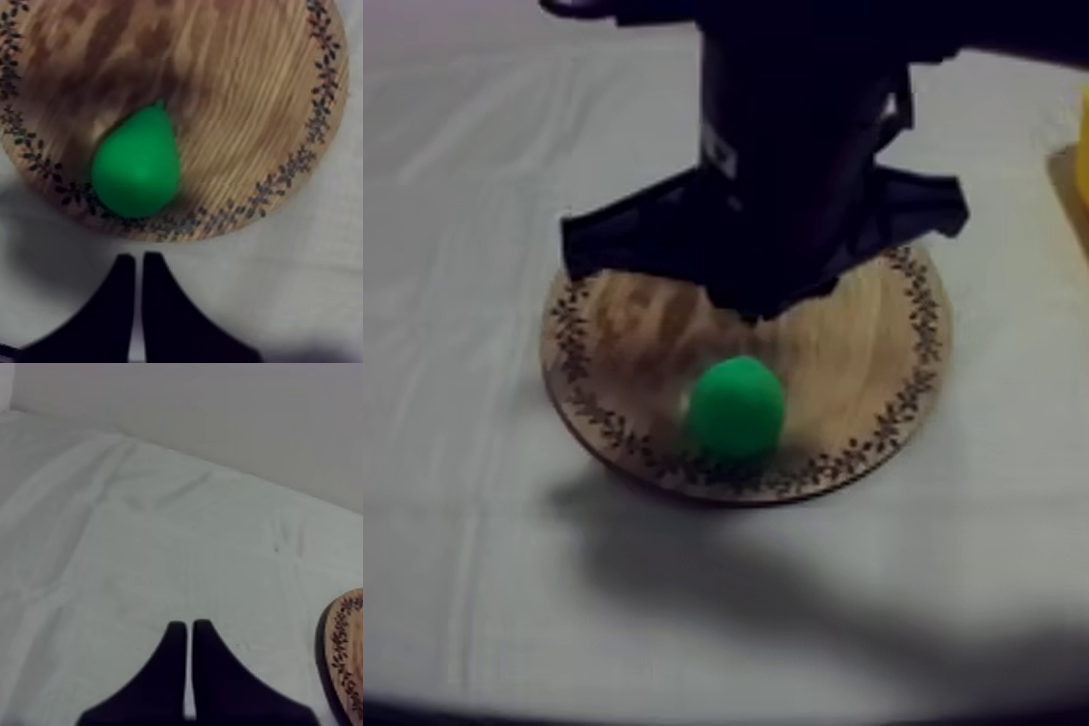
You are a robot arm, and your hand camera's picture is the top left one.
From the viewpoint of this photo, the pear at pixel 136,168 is 24.3cm away.
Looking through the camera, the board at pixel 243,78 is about 28.6cm away.
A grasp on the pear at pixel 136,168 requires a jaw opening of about 6.2cm.
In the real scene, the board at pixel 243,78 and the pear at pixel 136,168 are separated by 11.9cm, point to point.
